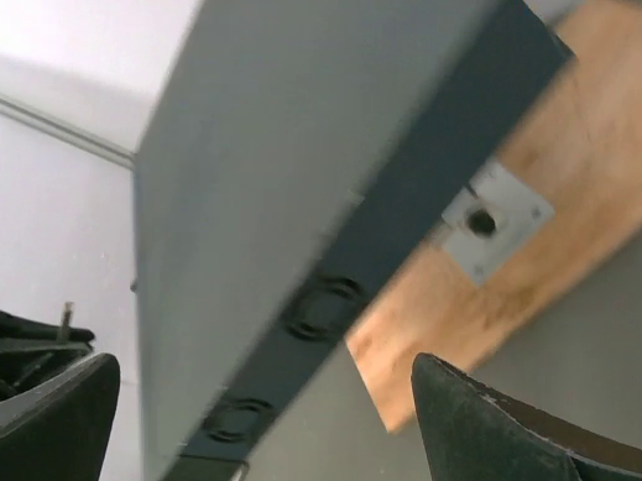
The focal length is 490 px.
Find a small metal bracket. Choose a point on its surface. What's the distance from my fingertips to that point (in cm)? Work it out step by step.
Where the fingertips would meet: at (266, 361), depth ≈ 14.9 cm
Small metal bracket: at (494, 217), depth ≈ 46.0 cm
Forward = object depth - fingertip depth = 46.0 - 14.9 = 31.1 cm
Right of the fingertips ≈ 21.0 cm
Down from the fingertips ≈ -9.5 cm
Straight-line distance = √(forward² + right² + down²) = √(31.1² + 21.0² + (-9.5)²) = 38.7 cm
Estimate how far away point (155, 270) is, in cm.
37.8
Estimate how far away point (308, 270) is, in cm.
19.5
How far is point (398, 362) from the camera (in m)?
0.538
